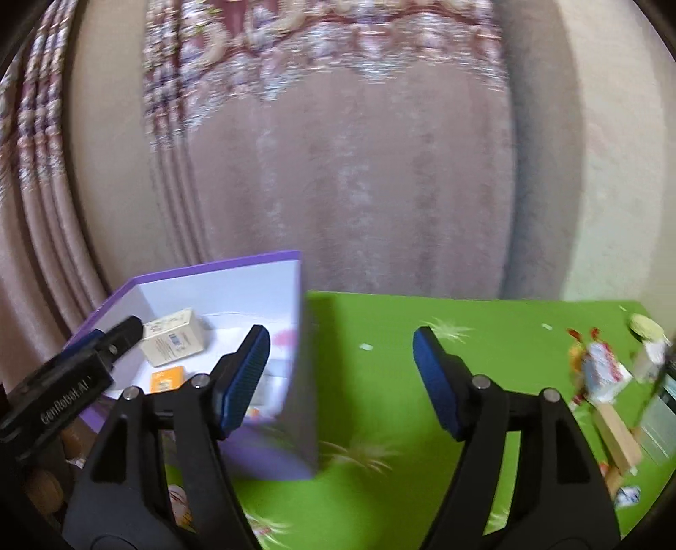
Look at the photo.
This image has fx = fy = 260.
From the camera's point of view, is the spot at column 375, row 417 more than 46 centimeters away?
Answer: No.
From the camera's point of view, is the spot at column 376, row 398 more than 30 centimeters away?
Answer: No.
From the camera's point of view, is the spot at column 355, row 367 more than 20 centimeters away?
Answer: Yes.
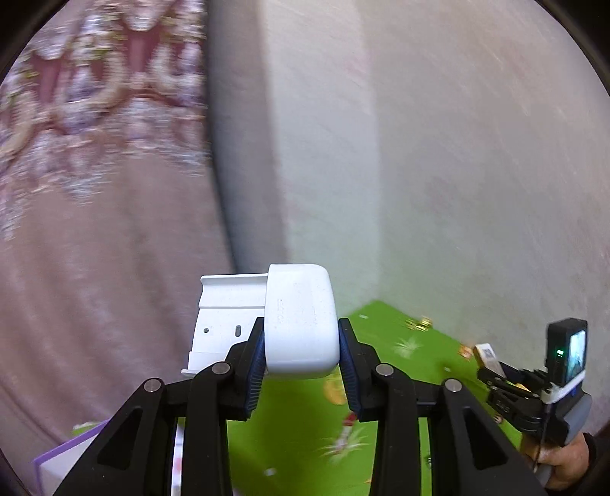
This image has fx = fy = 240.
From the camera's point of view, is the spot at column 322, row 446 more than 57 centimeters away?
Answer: No.
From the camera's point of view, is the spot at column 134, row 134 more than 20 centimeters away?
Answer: Yes.
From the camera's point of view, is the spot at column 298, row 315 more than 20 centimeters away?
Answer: No.
